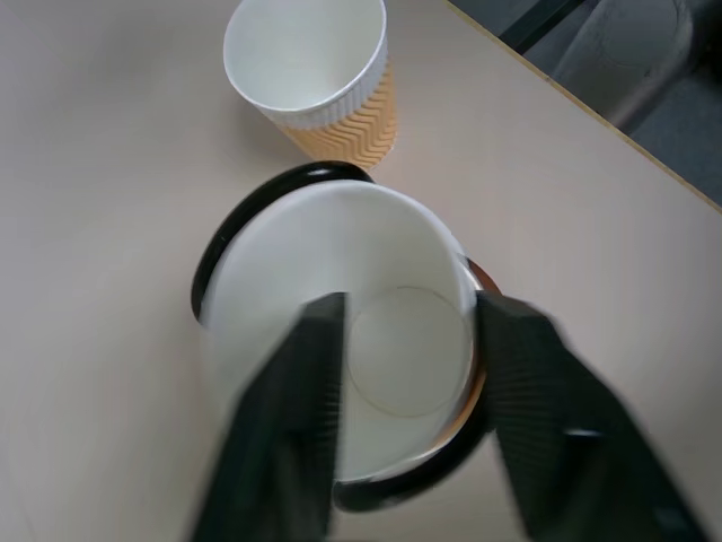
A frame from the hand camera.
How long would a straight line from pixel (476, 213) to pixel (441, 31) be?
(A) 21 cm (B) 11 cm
(B) 11 cm

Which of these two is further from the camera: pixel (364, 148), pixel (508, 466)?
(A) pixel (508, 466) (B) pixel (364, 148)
(B) pixel (364, 148)

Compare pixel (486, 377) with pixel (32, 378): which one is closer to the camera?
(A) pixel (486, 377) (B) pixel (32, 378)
(A) pixel (486, 377)

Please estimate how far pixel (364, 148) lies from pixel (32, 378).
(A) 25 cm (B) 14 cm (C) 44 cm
(A) 25 cm

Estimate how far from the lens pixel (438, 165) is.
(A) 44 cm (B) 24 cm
(B) 24 cm

